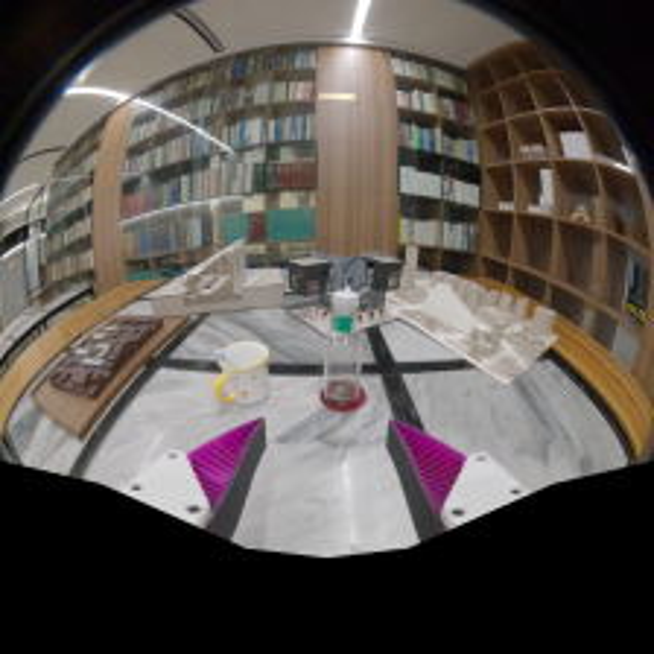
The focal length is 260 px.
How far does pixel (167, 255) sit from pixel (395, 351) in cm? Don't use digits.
two hundred sixty-seven centimetres

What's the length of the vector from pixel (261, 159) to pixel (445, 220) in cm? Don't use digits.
two hundred two centimetres

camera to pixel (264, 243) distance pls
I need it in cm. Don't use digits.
two hundred twenty-five centimetres

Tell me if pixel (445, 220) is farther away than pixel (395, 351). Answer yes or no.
yes

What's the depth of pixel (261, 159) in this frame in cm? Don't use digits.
one hundred ninety-one centimetres

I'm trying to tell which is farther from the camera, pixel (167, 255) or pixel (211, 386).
pixel (167, 255)

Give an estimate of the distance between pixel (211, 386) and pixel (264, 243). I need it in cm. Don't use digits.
two hundred centimetres

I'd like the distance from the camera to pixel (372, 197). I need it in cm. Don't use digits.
two hundred nine centimetres

